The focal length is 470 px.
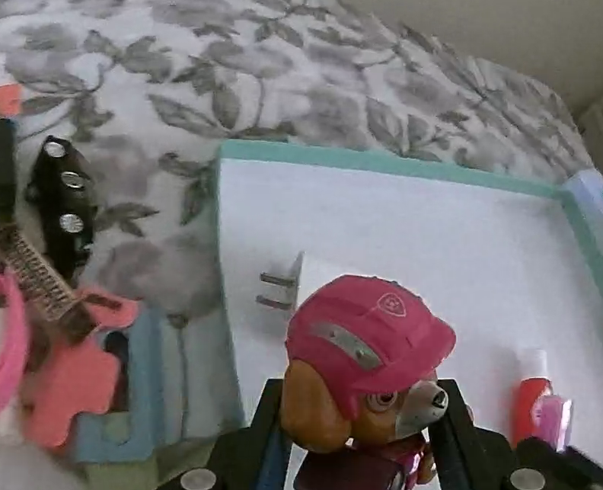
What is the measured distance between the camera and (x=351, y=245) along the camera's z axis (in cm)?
27.0

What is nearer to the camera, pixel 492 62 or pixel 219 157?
pixel 219 157

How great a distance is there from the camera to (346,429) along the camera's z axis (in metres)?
0.09

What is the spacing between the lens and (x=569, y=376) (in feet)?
0.91

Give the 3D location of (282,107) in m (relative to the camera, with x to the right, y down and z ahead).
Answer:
(-0.014, -0.093, 0.310)

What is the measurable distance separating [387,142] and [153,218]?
0.18m

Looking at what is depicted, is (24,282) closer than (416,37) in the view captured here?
Yes

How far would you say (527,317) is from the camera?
29.1cm

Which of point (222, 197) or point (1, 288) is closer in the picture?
point (1, 288)

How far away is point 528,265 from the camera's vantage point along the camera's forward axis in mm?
319

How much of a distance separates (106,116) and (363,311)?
0.23 metres

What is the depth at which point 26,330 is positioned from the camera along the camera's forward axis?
153 millimetres

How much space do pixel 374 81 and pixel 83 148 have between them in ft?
0.80

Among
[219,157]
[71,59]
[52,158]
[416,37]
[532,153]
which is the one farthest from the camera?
[416,37]

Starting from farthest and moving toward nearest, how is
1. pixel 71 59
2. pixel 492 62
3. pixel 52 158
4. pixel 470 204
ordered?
pixel 492 62, pixel 470 204, pixel 71 59, pixel 52 158

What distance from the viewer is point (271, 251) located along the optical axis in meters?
0.25

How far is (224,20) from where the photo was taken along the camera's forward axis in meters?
0.35

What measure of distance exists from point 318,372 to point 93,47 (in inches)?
11.79

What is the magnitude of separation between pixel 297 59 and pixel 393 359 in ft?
1.03

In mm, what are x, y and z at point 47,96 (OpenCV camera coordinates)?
(-163, -95, 256)

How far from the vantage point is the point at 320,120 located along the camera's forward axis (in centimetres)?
32.0

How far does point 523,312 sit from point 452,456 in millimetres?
238

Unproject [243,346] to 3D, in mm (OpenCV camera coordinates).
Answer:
(-28, 47, 216)
